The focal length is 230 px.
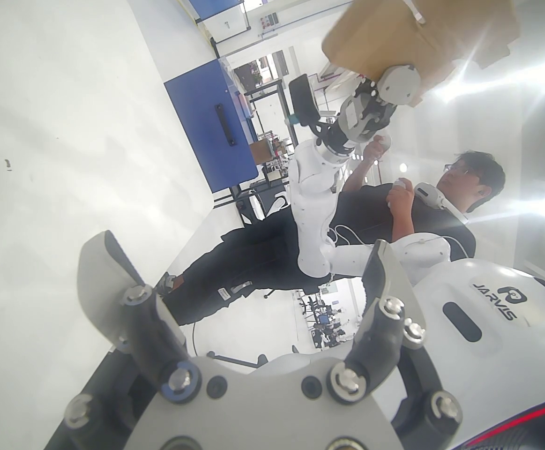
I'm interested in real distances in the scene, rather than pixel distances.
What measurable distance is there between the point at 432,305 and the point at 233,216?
10.737 ft

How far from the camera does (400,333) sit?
72 millimetres

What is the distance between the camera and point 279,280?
0.817m

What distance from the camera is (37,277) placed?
18.9 centimetres

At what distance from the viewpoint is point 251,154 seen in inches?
32.57

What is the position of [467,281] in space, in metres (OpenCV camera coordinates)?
(0.318, 0.092, 0.352)

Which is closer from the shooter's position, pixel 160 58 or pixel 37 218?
pixel 37 218

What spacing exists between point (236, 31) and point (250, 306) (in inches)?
242.06

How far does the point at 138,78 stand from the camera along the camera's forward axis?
19.12 inches

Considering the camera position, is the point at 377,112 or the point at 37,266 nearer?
the point at 37,266

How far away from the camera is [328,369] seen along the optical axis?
0.061 meters

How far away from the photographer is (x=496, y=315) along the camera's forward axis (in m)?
0.288

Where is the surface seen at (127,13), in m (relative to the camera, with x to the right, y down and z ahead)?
(-0.355, -0.518, 0.508)

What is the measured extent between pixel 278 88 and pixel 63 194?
6.419ft

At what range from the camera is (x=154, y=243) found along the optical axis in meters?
0.371

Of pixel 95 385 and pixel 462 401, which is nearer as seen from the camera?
pixel 95 385

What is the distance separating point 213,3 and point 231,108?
5.232 m
